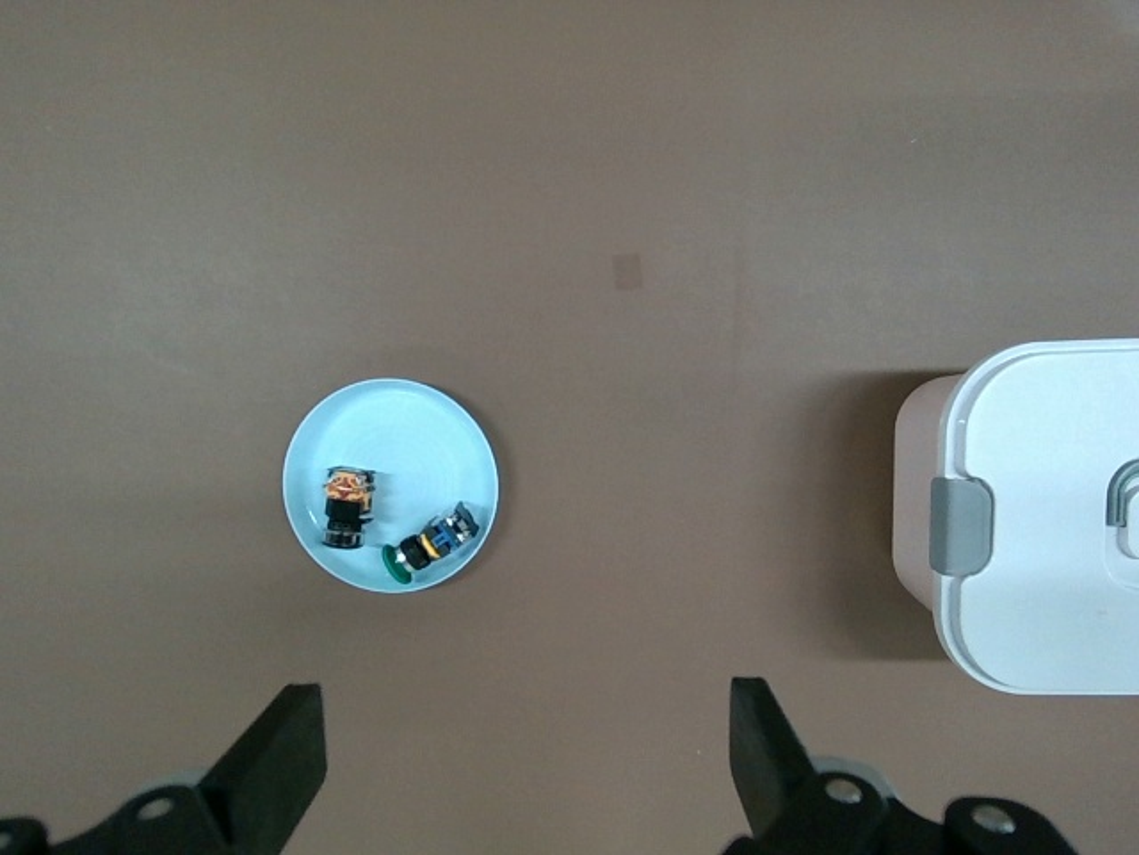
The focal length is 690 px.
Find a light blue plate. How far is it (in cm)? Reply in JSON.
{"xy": [401, 428], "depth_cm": 59.9}
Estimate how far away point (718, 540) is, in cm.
60.5
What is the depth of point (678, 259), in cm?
58.6
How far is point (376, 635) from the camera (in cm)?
61.6
